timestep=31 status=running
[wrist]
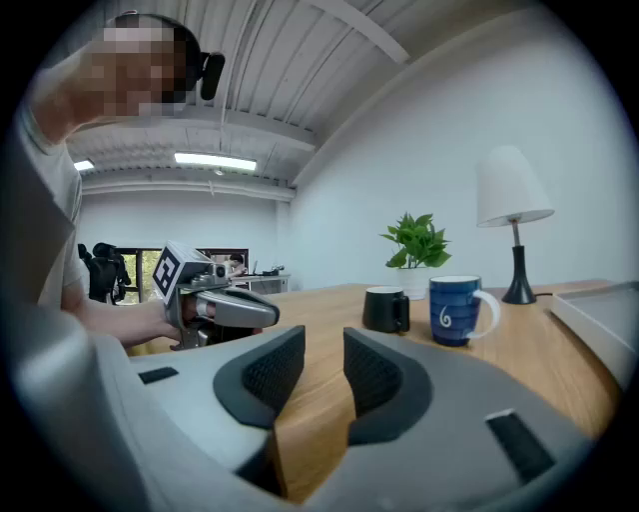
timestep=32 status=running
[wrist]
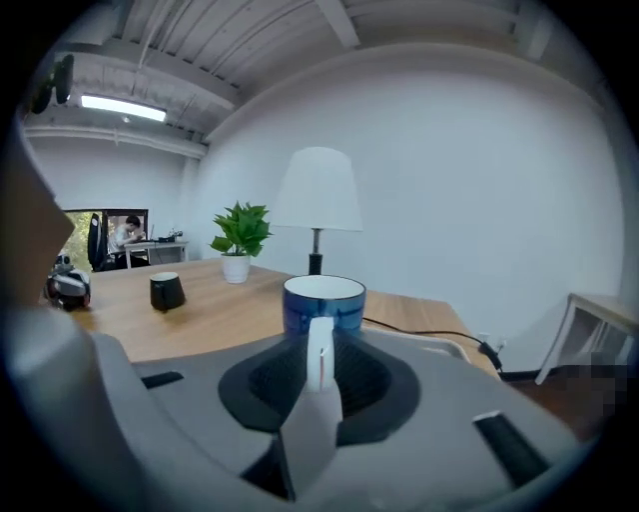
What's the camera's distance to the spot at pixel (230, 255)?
47.0 centimetres

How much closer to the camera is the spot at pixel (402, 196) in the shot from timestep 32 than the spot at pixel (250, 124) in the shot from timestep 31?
67.6 centimetres

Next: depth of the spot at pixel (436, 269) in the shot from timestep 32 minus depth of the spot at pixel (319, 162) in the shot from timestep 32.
45.3 centimetres

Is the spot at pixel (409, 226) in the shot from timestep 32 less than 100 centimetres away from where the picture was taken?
yes

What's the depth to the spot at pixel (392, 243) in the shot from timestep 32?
81.3 centimetres

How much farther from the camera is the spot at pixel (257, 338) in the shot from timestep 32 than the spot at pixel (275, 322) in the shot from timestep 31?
5.5 centimetres

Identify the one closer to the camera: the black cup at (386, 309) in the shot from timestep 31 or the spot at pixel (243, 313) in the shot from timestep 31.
the spot at pixel (243, 313) in the shot from timestep 31

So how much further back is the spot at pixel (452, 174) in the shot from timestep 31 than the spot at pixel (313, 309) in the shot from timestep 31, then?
31.2 centimetres

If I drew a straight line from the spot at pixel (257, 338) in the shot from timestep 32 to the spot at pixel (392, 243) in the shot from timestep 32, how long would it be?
81.0 centimetres

